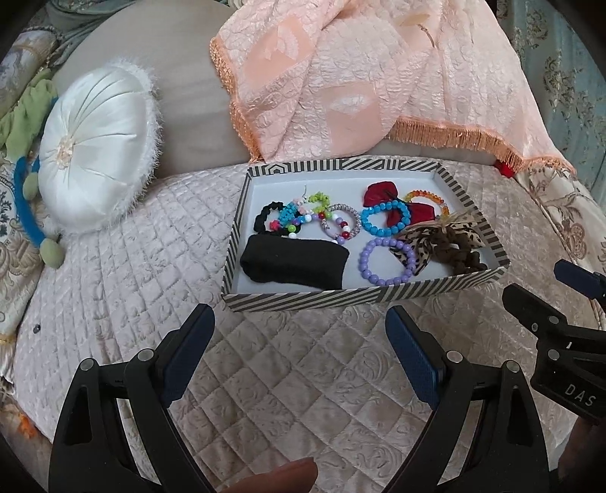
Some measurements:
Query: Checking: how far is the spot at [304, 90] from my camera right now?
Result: 35.8 cm
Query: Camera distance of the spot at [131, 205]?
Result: 35.4 cm
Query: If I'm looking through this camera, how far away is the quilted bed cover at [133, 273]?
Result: 27.3 cm
